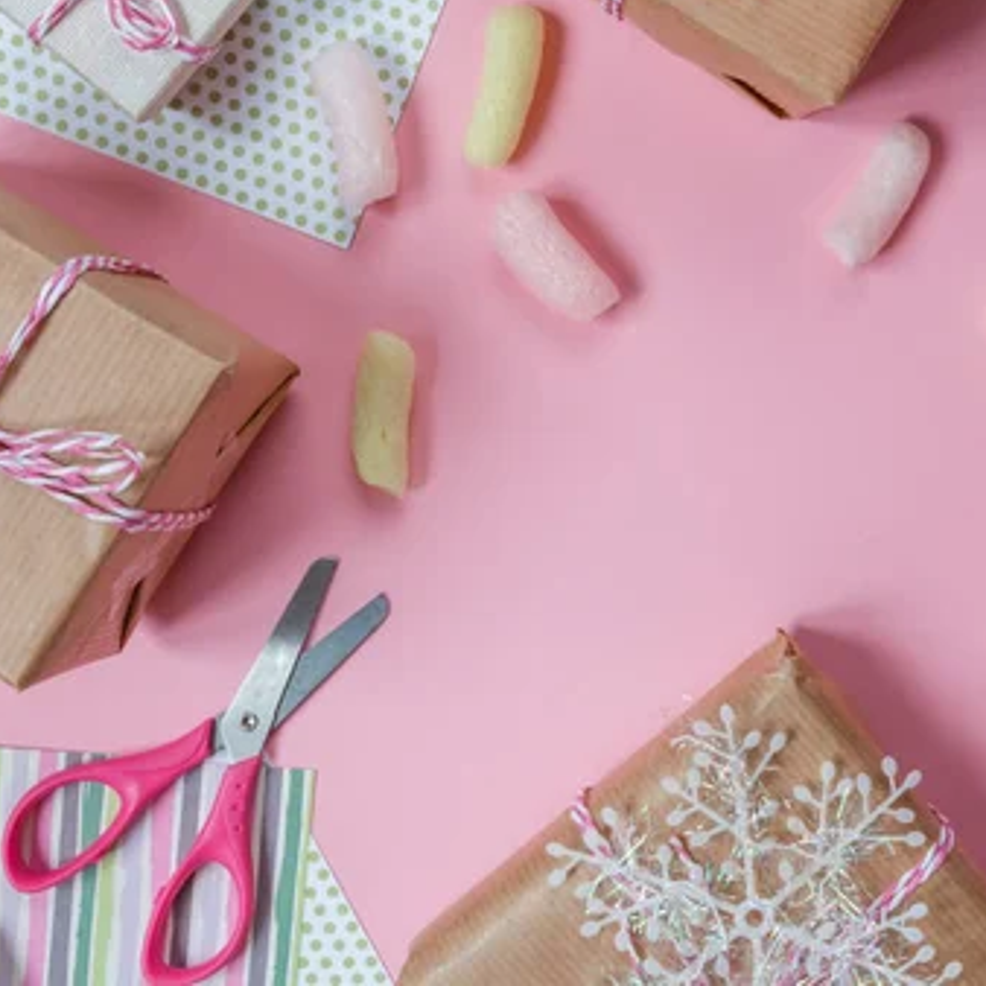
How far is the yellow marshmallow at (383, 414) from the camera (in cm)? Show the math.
Opposite edges: (389, 331), (379, 492)
Actual span ≈ 4.5 cm
Span in pixels = √((389 - 379)² + (492 - 331)²) = 161 px
Focal length ≈ 2900 px
Depth = focal length · actual span / span in pixels = 2900 · 4.5 / 161 = 81.1 cm
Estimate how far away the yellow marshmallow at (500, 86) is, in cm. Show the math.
Opposite edges: (523, 3), (491, 169)
Actual span ≈ 4.7 cm
Span in pixels = √((523 - 491)² + (169 - 3)²) = 169 px
Depth = focal length · actual span / span in pixels = 2900 · 4.7 / 169 = 80.7 cm
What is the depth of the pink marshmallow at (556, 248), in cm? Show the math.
Opposite edges: (499, 200), (597, 319)
Actual span ≈ 4.3 cm
Span in pixels = √((597 - 499)² + (319 - 200)²) = 154 px
Depth = focal length · actual span / span in pixels = 2900 · 4.3 / 154 = 81.0 cm
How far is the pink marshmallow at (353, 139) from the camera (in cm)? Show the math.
Opposite edges: (337, 41), (378, 203)
Actual span ≈ 4.7 cm
Span in pixels = √((378 - 337)² + (203 - 41)²) = 167 px
Depth = focal length · actual span / span in pixels = 2900 · 4.7 / 167 = 81.6 cm
